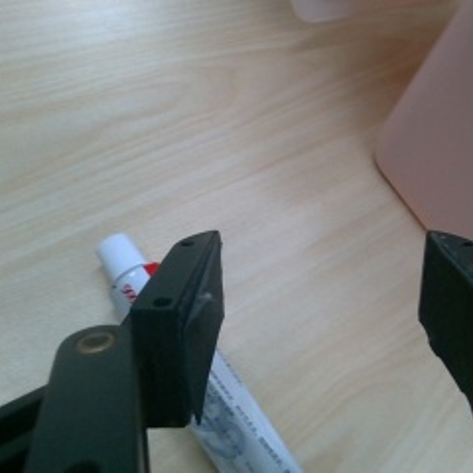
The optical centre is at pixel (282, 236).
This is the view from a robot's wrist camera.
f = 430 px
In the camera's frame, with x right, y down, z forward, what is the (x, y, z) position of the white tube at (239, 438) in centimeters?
(-1.4, 6.4, 13.5)

